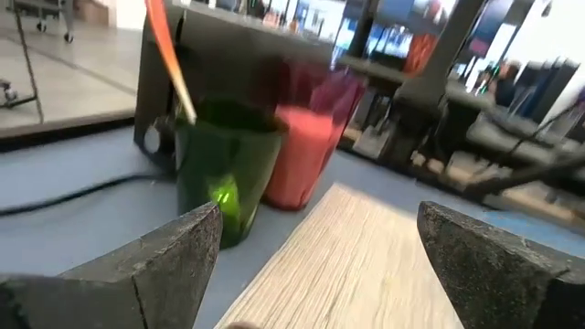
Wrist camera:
(1) fingers to the orange-handled spoon at [169, 63] how far
Solution: 179 mm.
(2) How big is the gap between the gripper tips and the green cup at [228, 169]?
Solution: 117 mm.
